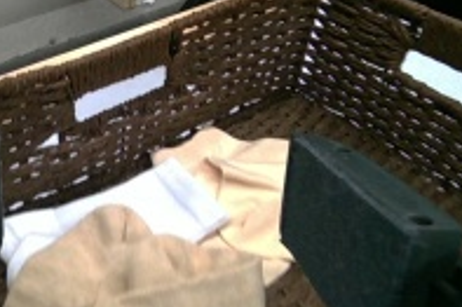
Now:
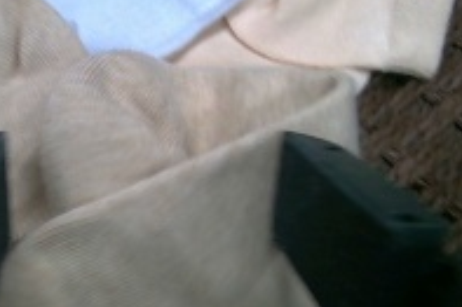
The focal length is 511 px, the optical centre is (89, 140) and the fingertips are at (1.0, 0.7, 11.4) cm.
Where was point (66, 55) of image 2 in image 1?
[145, 237]
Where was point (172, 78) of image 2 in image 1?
[187, 248]
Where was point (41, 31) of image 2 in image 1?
[135, 226]
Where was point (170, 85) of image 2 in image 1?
[185, 250]
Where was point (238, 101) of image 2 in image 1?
[217, 264]
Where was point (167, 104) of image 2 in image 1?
[182, 258]
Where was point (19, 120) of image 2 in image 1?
[123, 260]
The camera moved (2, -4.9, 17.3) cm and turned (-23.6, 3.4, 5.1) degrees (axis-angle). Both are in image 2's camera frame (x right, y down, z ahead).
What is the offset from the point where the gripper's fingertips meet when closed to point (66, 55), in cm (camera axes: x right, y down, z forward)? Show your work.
Match in image 1: (145, 237)
Lens distortion: small
With the camera's turn undone = (145, 237) rotated by (23.6, -3.4, -5.1) degrees = (113, 20)
Parallax in x = 113 − 66 = 47 px
Pixels from centre = 113 − 89 = 24 px
Depth = (focal length × move right − pixels from centre × move ahead) / parallax = (511 × 2 − 24 × 17.3) / 47 = (1022 − 415.2) / 47 = 606.8 / 47 = 12.9 cm
Right of the camera = (x − centre x) × depth / focal length = (66 − 89) × 12.9 / 511 = -0.6 cm
Down from the camera = (y − centre y) × depth / focal length = (55 − 140) × 12.9 / 511 = -2.1 cm
Offset = (right, down, depth) − fingertips = (-0.6, -2.1, 12.9) − (1.0, 0.7, 11.4) = (-1.6, -2.8, 1.5) cm
If I closed now, would that point be between the fingertips? no
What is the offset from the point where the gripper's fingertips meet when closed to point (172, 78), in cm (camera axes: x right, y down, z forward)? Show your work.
Match in image 1: (187, 248)
Lens distortion: small
With the camera's turn undone = (187, 248) rotated by (23.6, -3.4, -5.1) degrees = (155, 27)
Parallax in y = 27 − 78 = -51 px
Pixels from centre = 27 − 140 = -113 px
Depth = (focal length × move down − pixels from centre × move ahead) / parallax = (511 × (-4.9) − (-113) × 17.3) / (-51) = (-2503.9 − (-1954.9)) / (-51) = -549 / (-51) = 10.8 cm
Right of the camera = (x − centre x) × depth / focal length = (172 − 89) × 10.8 / 511 = 1.8 cm
Down from the camera = (y − centre y) × depth / focal length = (78 − 140) × 10.8 / 511 = -1.3 cm
Offset = (right, down, depth) − fingertips = (1.8, -1.3, 10.8) − (1.0, 0.7, 11.4) = (0.8, -2.0, -0.6) cm
If I closed now, would that point be between the fingertips? no
